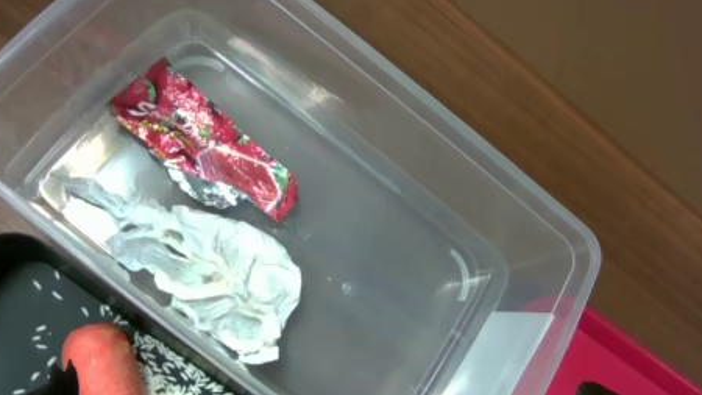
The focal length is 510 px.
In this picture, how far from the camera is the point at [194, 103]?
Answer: about 353 mm
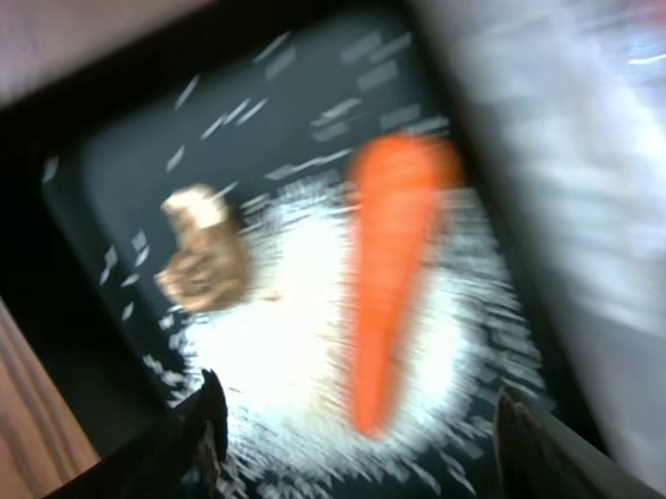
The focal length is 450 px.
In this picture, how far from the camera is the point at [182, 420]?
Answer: about 77 mm
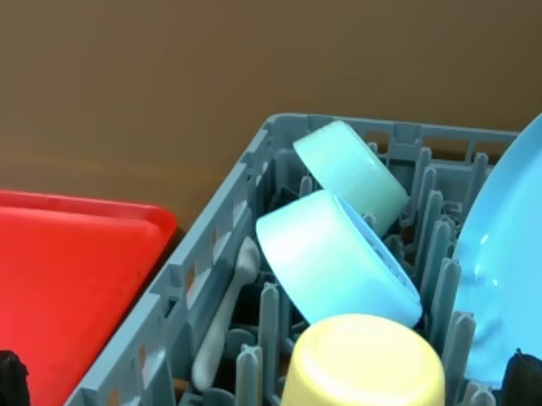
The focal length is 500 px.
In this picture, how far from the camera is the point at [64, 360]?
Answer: about 350 mm
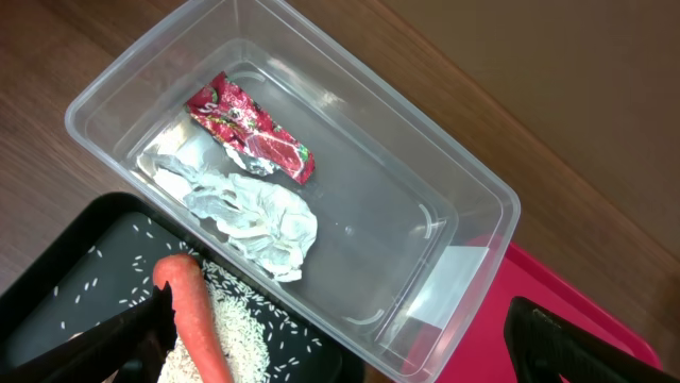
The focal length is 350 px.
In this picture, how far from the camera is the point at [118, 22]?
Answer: about 353 mm
